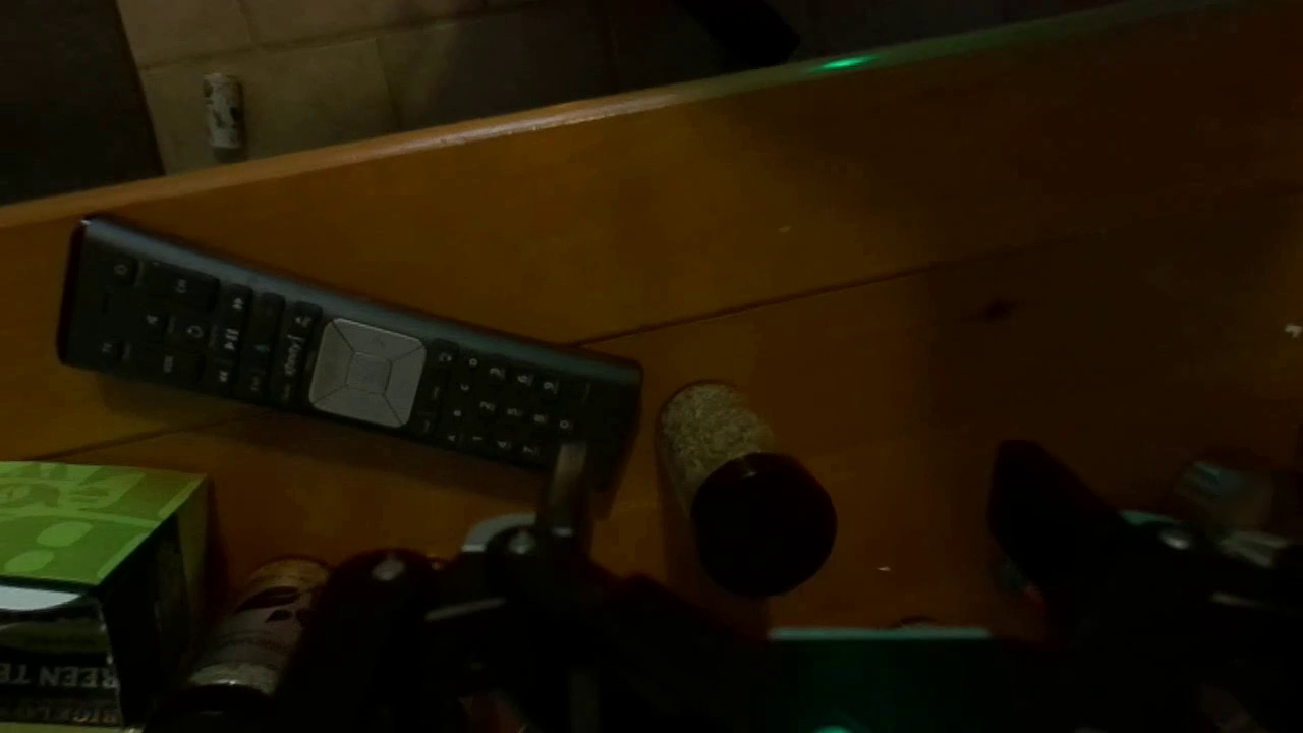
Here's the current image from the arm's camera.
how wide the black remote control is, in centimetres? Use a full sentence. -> The black remote control is approximately 4 cm in width.
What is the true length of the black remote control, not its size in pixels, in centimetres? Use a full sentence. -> The estimated length of the black remote control is 20 cm.
